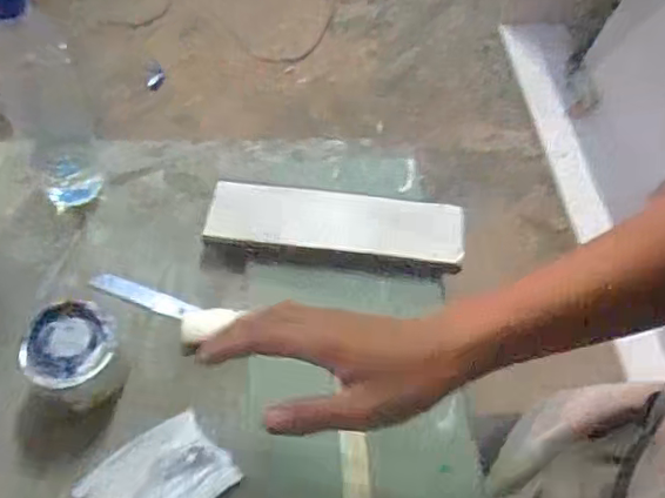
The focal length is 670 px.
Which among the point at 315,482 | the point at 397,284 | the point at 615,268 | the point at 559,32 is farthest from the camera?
the point at 559,32

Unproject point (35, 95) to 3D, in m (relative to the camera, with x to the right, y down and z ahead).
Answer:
(-0.826, -0.427, 1.873)

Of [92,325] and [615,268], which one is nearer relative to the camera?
[615,268]

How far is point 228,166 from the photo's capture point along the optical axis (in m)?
0.710

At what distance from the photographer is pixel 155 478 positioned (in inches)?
20.29

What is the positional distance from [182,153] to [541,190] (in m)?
1.447

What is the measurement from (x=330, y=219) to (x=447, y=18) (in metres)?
1.575

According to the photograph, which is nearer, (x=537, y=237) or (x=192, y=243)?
(x=192, y=243)

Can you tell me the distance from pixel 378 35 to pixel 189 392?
5.684 ft

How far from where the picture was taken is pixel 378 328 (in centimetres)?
43.2

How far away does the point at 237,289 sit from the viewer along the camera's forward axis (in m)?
0.620

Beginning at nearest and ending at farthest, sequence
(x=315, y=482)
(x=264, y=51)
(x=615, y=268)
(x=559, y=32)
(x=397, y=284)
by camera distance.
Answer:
1. (x=615, y=268)
2. (x=315, y=482)
3. (x=397, y=284)
4. (x=559, y=32)
5. (x=264, y=51)

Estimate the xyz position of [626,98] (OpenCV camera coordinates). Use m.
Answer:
(0.835, -0.428, 1.909)

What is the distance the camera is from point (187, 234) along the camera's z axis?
0.657m

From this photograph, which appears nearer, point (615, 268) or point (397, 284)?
point (615, 268)

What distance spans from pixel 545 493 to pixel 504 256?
1.539 metres

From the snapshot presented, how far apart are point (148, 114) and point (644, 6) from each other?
4.479 feet

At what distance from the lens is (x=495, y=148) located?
6.291 feet

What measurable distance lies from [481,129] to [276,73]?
2.063 feet

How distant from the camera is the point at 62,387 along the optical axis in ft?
1.649

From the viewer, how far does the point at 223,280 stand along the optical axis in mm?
623

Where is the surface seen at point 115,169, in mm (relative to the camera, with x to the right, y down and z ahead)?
(-220, -80, 682)

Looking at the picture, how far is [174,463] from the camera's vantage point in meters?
0.523
